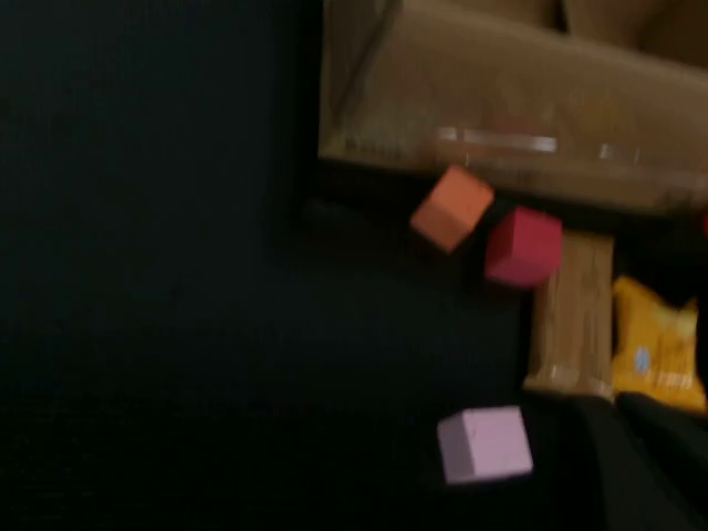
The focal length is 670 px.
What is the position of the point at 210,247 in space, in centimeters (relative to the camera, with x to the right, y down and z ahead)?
(-8.2, -1.6, 39.6)

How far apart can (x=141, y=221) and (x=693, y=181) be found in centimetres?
37.3

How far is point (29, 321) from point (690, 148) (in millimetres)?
406

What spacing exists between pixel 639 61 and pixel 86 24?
0.34 meters

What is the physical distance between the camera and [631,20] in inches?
23.34

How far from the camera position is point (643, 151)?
433 mm

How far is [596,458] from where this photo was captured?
0.09 m

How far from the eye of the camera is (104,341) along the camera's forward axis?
0.35 meters

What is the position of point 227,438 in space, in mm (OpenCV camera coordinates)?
(-65, 87, 355)

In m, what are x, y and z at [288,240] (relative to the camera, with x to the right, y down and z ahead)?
(-0.038, -0.021, 0.415)

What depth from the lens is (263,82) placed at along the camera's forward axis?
464 mm

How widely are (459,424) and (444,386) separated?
0.04 m

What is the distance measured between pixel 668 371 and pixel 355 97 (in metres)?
0.28

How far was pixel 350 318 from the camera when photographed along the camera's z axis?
16.03 inches

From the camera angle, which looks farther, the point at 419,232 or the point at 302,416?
the point at 419,232

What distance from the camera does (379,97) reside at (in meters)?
0.38

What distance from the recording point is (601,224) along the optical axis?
51.5cm

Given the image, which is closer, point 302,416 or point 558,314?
point 302,416

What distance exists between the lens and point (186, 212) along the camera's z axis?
400 mm

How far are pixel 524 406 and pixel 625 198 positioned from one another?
18.2 centimetres
